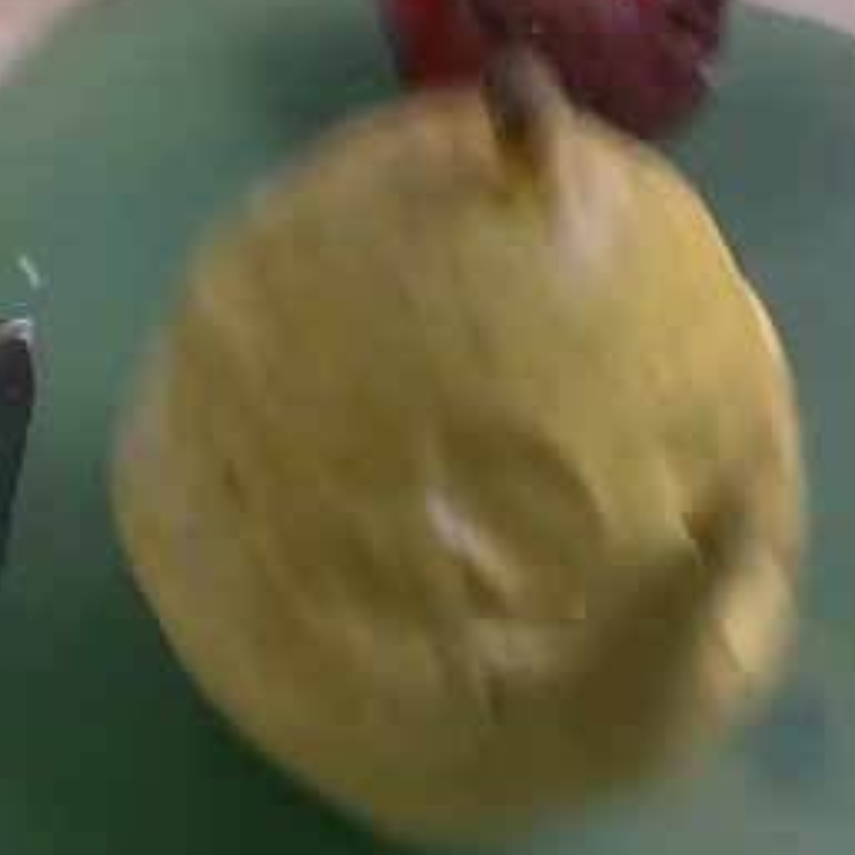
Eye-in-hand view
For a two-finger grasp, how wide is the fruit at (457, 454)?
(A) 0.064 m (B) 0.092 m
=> (A)
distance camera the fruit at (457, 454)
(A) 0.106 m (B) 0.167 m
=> (A)
